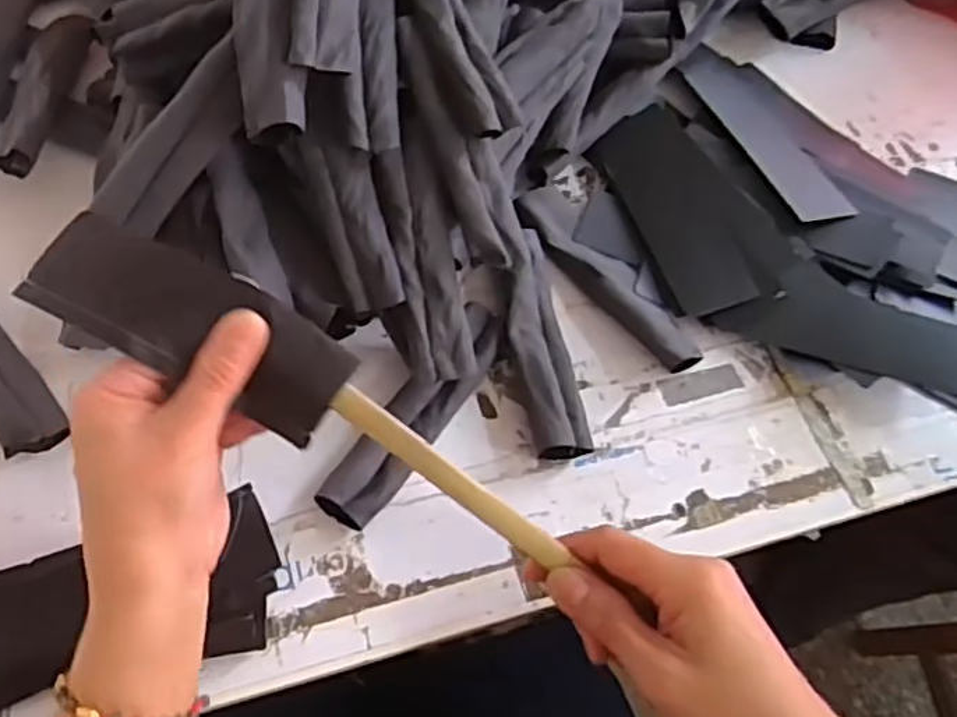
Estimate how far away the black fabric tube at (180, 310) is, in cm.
35.8
